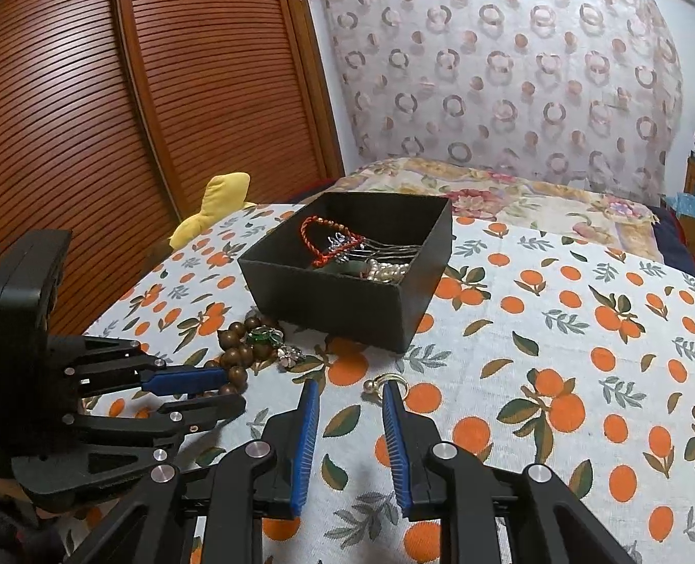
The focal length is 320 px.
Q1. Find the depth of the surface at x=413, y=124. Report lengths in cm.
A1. Approximately 192.5 centimeters.

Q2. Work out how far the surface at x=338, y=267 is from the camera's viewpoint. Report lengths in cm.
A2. Approximately 26.8 centimeters.

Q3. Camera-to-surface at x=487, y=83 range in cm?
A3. Approximately 150.2 centimeters.

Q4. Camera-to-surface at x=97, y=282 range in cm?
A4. Approximately 66.9 centimeters.

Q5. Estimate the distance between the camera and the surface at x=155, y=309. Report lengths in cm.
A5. Approximately 31.0 centimeters.

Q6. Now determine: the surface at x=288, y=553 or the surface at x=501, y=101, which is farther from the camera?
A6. The surface at x=501, y=101.

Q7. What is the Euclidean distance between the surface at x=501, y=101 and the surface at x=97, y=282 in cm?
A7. Approximately 213.4 centimeters.

